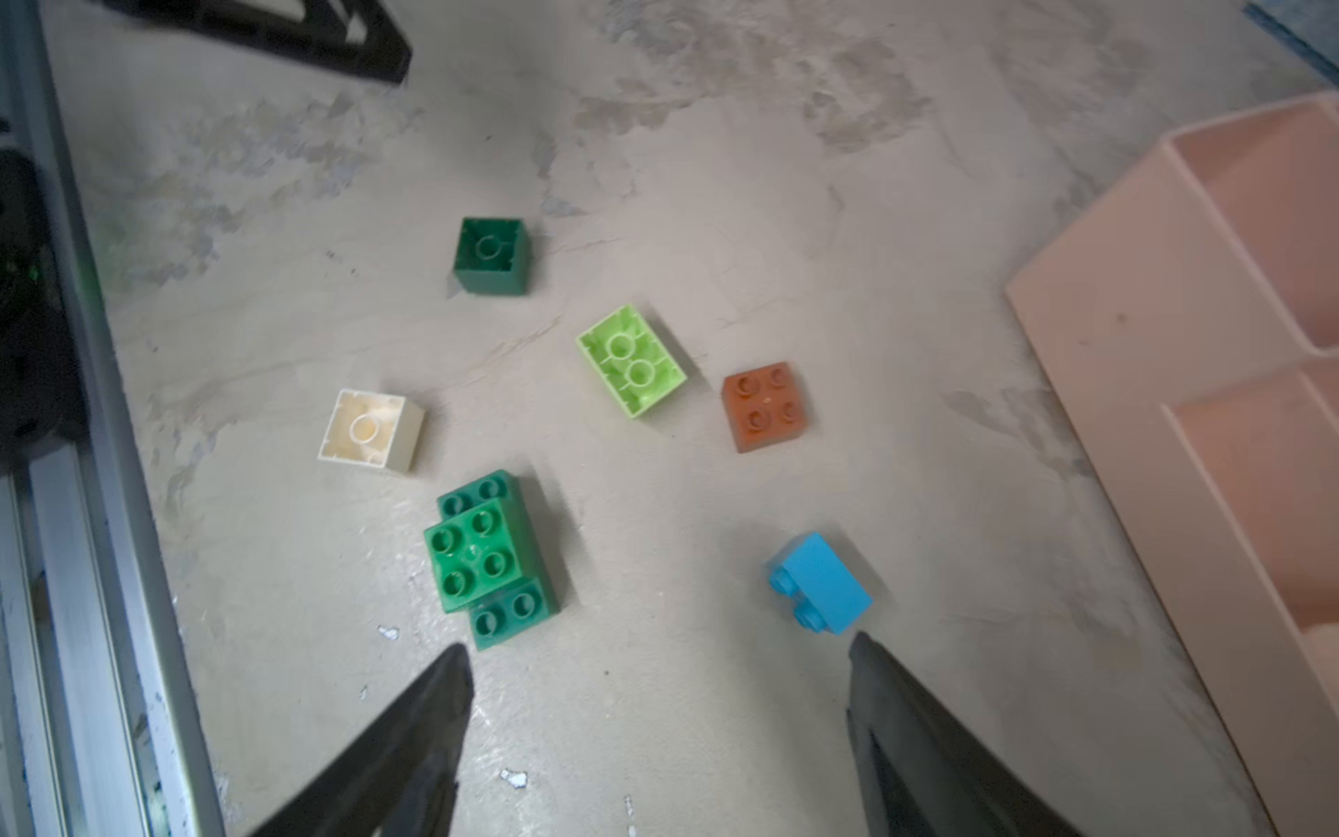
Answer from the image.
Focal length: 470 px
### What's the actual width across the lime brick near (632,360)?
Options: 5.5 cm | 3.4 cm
3.4 cm

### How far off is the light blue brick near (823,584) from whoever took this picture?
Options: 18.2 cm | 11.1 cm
18.2 cm

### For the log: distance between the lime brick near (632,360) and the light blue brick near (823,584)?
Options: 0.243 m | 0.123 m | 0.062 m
0.123 m

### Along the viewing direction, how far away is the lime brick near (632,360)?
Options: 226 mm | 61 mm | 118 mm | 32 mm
226 mm

